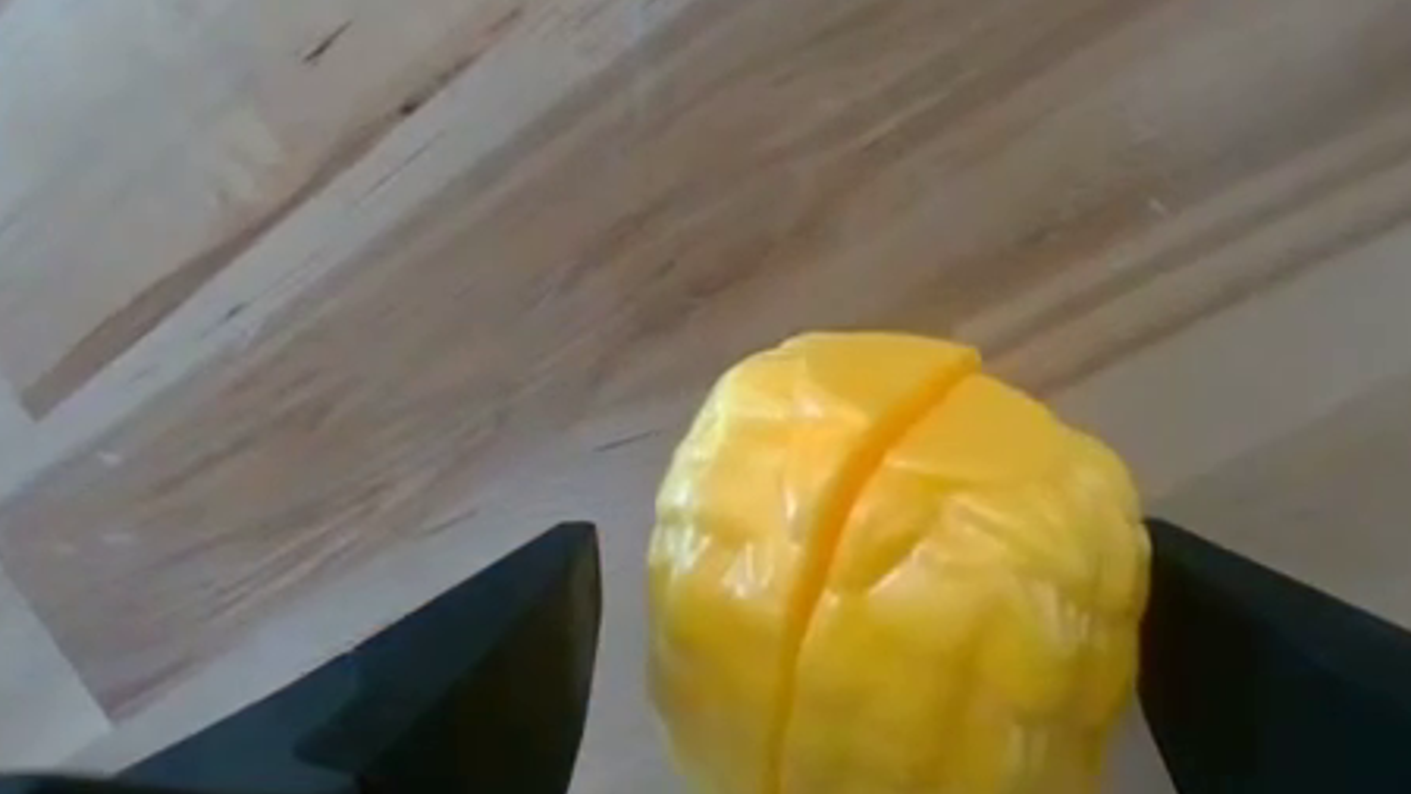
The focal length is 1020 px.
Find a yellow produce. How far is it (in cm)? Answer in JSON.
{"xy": [898, 619], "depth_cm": 7.9}
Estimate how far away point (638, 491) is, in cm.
13.0
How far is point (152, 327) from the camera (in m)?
0.141
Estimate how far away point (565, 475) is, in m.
0.132
